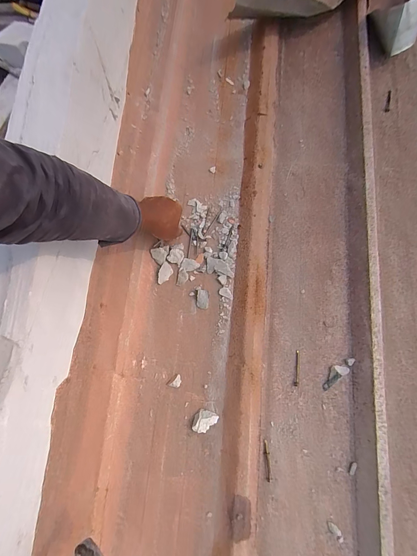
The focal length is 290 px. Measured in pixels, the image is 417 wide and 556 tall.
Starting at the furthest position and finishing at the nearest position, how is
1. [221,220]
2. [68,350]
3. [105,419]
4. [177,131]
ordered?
1. [177,131]
2. [221,220]
3. [105,419]
4. [68,350]

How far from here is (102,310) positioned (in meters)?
0.603

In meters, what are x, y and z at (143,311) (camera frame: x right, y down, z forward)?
(-0.145, 0.076, 0.633)

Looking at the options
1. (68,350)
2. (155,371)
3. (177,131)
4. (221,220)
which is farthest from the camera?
(177,131)

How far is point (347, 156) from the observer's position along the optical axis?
734 mm

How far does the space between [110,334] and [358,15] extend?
102.2cm

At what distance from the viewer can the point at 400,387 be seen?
586 mm

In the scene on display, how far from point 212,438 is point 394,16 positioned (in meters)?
1.057

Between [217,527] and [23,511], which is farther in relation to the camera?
[217,527]

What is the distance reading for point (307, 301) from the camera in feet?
2.110

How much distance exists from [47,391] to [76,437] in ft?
0.444

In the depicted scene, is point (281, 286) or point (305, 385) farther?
point (281, 286)

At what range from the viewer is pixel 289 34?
830 millimetres

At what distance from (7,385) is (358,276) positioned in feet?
2.183

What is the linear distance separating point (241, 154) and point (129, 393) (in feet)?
2.084

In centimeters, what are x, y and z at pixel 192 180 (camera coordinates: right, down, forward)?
(-4.0, -24.7, 74.0)

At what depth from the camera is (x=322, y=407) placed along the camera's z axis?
0.583 metres

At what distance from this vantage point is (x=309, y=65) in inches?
32.13

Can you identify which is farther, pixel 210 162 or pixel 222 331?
pixel 210 162

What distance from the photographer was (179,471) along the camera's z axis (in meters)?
0.553

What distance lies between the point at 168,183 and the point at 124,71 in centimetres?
28.7

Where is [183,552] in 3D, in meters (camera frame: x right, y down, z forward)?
(-0.048, 0.517, 0.522)

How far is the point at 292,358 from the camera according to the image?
2.000 ft
